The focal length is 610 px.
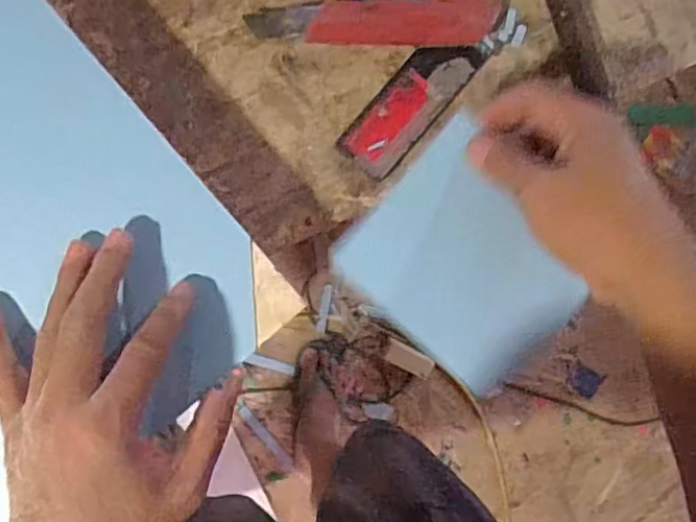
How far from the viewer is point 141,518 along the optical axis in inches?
12.20

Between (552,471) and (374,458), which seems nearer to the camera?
(374,458)

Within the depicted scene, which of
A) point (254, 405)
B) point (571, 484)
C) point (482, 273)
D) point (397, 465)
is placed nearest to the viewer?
point (482, 273)

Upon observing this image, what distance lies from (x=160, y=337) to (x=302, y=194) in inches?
5.79

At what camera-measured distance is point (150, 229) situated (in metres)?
0.361

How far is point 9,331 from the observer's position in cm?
34.6

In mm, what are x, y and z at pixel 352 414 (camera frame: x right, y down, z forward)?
(9, 308, 1229)

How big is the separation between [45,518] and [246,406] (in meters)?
0.896

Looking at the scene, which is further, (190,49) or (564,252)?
(190,49)

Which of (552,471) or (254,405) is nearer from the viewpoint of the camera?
(254,405)

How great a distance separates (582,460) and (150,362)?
1.212 metres

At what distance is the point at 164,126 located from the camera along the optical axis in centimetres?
41.0

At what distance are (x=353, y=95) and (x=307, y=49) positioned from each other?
44mm

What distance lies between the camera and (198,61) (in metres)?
0.418

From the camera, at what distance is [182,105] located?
16.34 inches

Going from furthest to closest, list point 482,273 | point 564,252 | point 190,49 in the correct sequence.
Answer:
point 190,49
point 482,273
point 564,252

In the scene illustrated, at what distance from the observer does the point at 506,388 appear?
124.6cm

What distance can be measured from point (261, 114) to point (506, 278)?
19.8 cm

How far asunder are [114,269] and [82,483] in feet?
0.356

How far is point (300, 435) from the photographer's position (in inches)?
47.09

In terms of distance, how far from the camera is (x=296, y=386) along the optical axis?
1205 mm

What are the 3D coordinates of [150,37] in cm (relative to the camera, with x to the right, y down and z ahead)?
(-13.1, -14.9, 41.4)

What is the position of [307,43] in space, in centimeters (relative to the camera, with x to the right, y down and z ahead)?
(-2.8, -15.0, 42.5)
